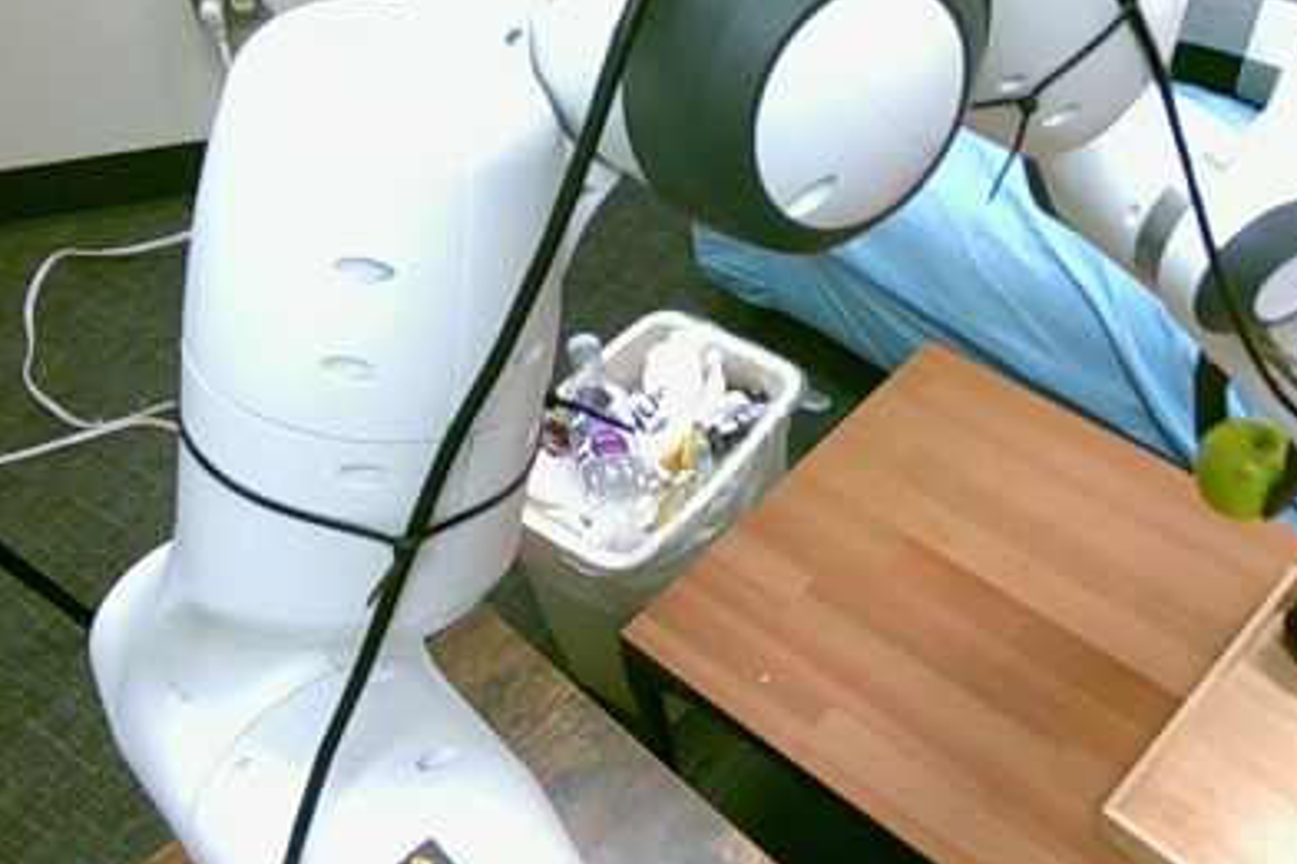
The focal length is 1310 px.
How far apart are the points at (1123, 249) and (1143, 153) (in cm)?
5.2
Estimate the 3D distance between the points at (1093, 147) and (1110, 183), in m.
0.024
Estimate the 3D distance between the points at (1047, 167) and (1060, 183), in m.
0.012
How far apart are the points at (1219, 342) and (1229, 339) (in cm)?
1.2
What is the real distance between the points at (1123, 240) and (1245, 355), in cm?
19.2
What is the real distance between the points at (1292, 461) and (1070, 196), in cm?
26.3
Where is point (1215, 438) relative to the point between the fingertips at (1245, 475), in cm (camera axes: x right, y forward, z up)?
-1.7, 1.5, 2.6
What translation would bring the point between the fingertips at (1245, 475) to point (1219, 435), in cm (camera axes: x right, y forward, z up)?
-1.5, 1.4, 2.8
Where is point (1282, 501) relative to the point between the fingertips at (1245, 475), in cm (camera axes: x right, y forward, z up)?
1.0, -4.5, -1.6
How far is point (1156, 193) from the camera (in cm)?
68.9
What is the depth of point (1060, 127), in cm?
51.1
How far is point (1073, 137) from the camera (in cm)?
52.0
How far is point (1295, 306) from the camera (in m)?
0.700
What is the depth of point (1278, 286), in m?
0.680
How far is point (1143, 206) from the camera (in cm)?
69.5
